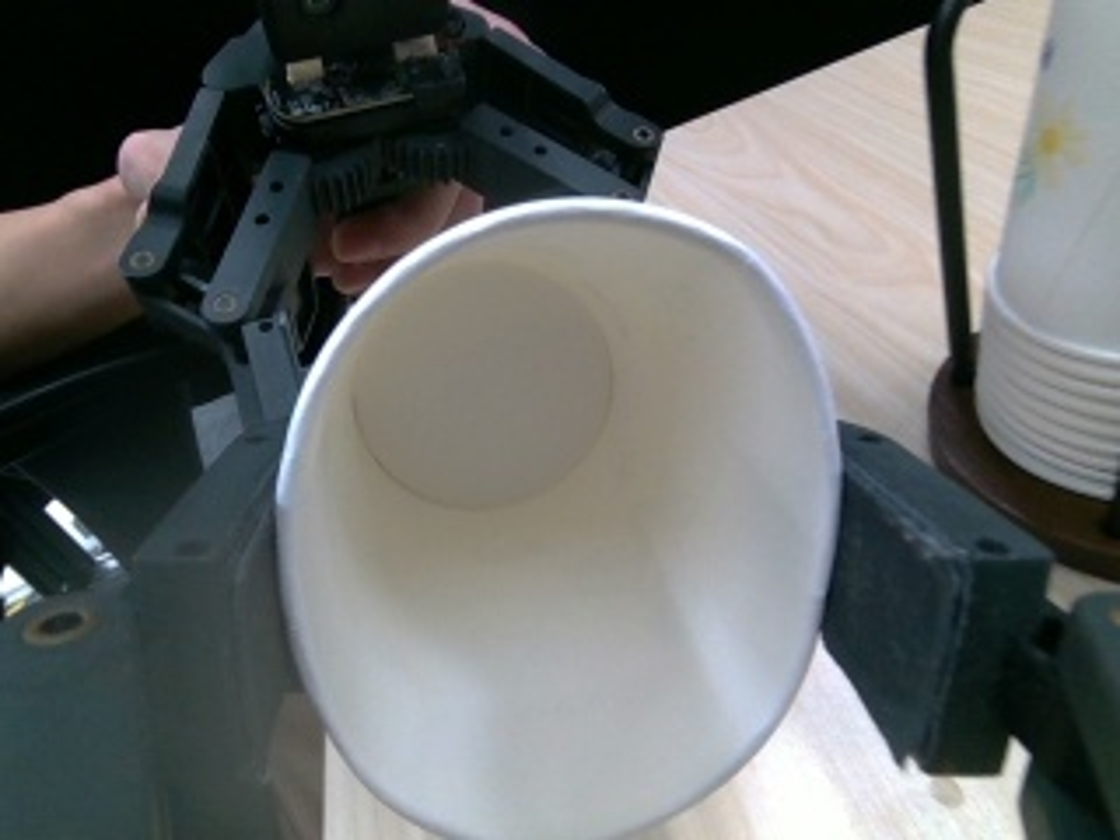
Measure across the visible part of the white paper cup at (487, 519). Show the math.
Physical span ≈ 6.1 cm
Edges: (281, 519), (834, 519)
Apparent span = 834 − 281 = 553 px
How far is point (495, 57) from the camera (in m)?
0.193
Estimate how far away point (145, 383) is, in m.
0.380
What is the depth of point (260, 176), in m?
0.176
